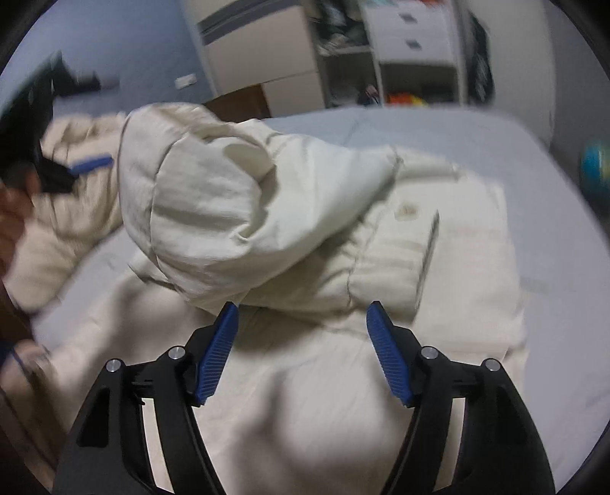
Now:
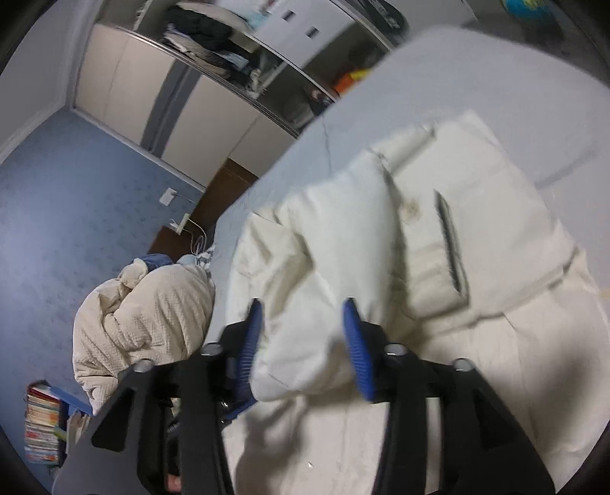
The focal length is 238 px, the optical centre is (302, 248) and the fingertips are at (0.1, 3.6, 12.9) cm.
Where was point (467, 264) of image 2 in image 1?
[426, 287]
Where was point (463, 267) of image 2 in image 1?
[424, 285]
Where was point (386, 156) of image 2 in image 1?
[405, 163]
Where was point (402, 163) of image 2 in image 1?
[413, 178]
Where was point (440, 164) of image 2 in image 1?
[449, 198]
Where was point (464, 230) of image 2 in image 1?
[440, 260]
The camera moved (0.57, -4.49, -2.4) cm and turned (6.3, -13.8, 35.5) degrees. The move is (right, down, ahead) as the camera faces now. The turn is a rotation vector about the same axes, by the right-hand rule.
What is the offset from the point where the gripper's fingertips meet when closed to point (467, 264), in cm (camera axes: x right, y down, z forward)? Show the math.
Same point in image 1: (426, 287)
Lens distortion: too large to triangulate
Depth ≈ 17.9 cm
Right of the camera ≈ 15.1 cm
Down from the camera ≈ 1.5 cm
Offset = (right, down, depth) − fingertips = (15.1, 1.5, 17.9) − (0.1, 3.6, 12.9) = (15.0, -2.1, 5.0) cm
Between the fingers? no
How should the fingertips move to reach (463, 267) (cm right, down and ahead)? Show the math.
Same point in image 1: (424, 285)
Lens distortion: too large to triangulate
Depth ≈ 18.3 cm
Right of the camera ≈ 14.9 cm
Down from the camera ≈ 1.8 cm
Offset = (right, down, depth) − fingertips = (14.9, 1.8, 18.3) − (0.1, 3.6, 12.9) = (14.8, -1.8, 5.4) cm
Between the fingers? no
